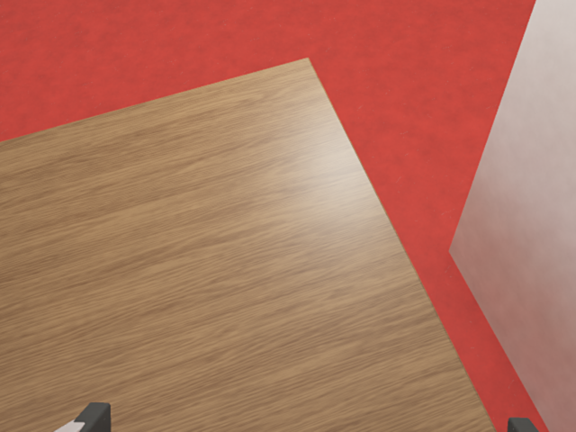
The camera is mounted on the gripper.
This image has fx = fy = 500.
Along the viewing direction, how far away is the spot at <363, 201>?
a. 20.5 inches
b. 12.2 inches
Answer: a
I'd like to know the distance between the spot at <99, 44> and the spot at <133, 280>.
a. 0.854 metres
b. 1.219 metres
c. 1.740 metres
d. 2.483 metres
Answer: c
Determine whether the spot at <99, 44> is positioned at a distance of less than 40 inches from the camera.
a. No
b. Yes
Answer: a
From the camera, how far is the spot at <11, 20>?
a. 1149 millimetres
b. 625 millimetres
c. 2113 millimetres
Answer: c
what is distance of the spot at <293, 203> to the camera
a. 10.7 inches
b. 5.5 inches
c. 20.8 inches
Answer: c
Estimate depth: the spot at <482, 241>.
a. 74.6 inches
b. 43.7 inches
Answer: b
